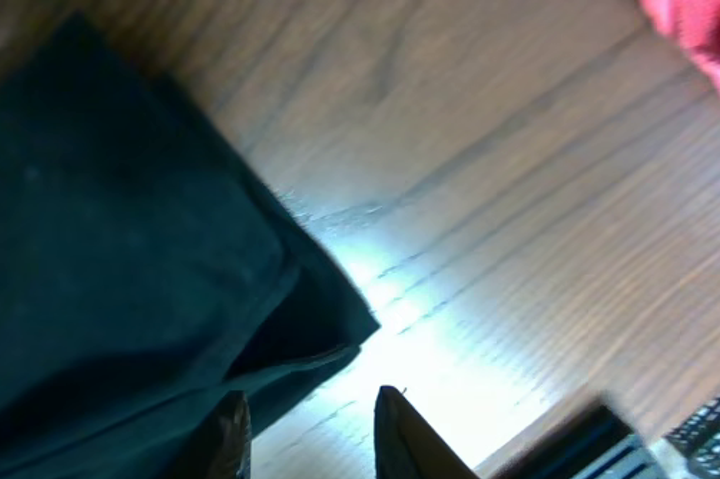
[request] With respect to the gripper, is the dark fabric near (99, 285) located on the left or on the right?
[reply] Left
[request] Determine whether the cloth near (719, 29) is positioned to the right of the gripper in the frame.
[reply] Yes
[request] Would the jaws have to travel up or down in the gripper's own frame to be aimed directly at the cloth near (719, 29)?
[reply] Up
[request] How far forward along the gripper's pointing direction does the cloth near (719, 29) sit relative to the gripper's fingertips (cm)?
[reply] 10.6 centimetres
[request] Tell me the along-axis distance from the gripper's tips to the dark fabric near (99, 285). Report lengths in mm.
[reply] 68 millimetres
